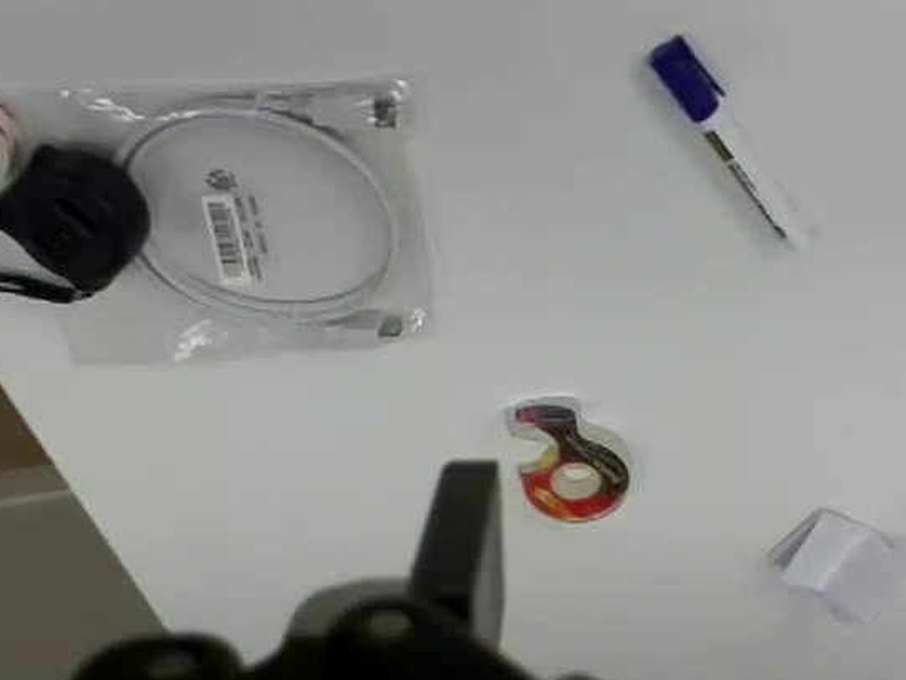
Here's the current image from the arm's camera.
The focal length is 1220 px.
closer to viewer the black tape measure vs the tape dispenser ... black tape measure
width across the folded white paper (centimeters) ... 5.6
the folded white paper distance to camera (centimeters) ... 79.4
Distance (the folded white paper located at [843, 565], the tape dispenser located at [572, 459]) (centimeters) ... 20.6
